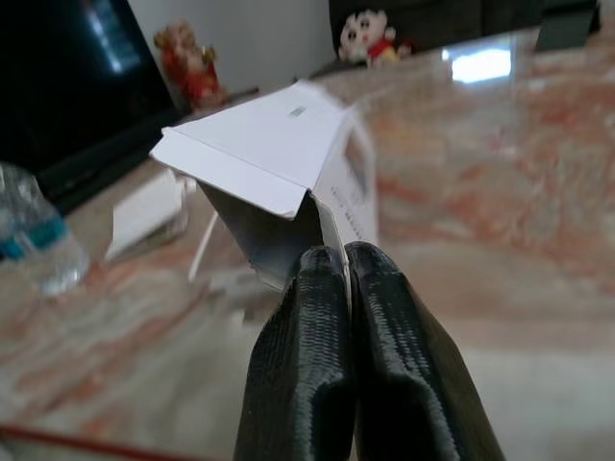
depth of point (63,248)
(in cm) Round it. Number only.
35
How far apart, point to point, are point (394,276) and the cardboard at pixel (278,162)? (in cm) Round it. Number only.
7
